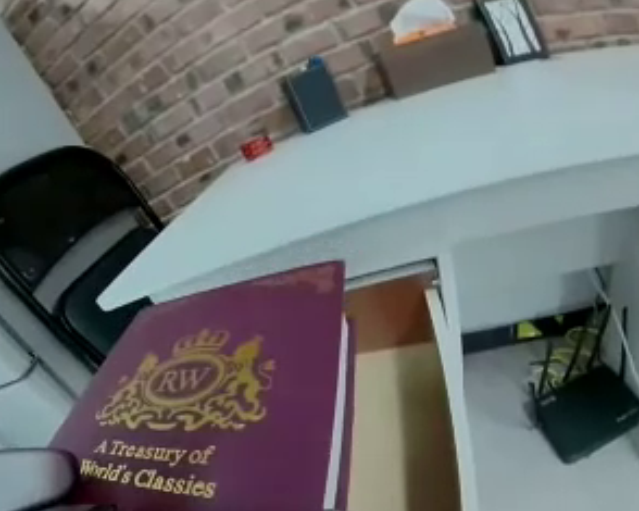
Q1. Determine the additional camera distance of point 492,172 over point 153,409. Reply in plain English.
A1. 5.0 inches, approximately.

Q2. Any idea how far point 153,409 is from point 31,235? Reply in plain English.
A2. Roughly 21.4 inches.

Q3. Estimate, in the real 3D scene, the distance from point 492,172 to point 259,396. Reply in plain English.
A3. 8.3 inches or so.

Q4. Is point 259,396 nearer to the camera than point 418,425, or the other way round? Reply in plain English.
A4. Point 259,396 is closest.

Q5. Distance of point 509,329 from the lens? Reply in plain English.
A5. That's 38.6 inches.

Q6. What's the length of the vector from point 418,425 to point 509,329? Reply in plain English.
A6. Roughly 30.8 inches.

